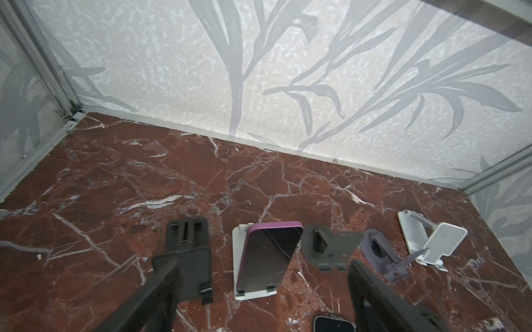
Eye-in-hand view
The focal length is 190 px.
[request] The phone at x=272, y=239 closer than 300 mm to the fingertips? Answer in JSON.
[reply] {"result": true}
